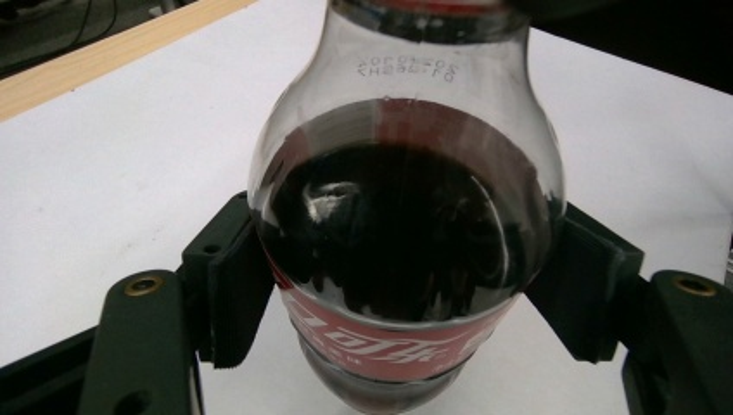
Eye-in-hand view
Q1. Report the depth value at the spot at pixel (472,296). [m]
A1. Close to 0.066 m.

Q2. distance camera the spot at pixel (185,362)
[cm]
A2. The spot at pixel (185,362) sits about 5.1 cm away.

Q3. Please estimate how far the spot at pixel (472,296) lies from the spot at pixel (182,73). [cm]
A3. It comes to 36.3 cm.

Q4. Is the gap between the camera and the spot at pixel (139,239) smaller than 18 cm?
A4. No

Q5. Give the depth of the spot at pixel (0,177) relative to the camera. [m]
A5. The spot at pixel (0,177) sits about 0.262 m away.

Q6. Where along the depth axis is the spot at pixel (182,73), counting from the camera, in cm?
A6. The depth is 34.3 cm.

